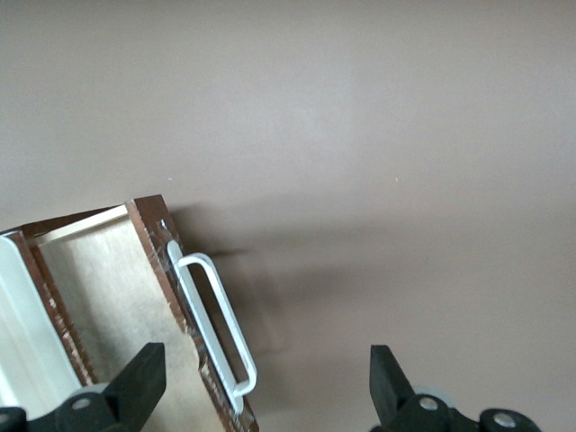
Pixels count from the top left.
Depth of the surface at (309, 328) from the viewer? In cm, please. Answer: 55.6 centimeters
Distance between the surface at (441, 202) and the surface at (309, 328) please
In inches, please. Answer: 11.1 inches
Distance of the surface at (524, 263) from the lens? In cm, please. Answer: 53.5 centimeters
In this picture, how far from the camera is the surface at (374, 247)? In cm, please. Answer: 53.1 centimeters
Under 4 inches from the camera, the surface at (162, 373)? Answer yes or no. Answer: no
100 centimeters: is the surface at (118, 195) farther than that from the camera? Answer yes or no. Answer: no
